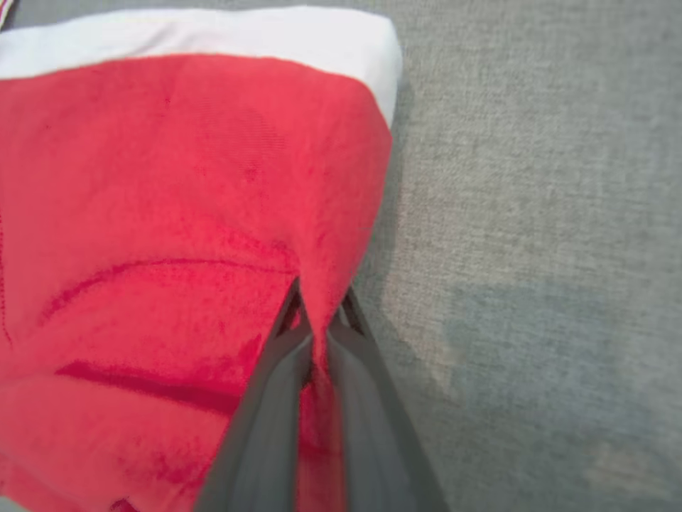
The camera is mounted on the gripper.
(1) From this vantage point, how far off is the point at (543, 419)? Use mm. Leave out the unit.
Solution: 92
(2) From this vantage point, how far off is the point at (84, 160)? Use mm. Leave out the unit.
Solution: 141
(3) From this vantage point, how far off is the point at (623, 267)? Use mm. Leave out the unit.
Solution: 92
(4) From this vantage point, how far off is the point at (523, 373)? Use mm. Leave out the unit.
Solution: 95
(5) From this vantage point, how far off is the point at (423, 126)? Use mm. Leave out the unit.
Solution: 113
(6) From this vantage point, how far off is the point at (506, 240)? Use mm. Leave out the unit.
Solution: 101
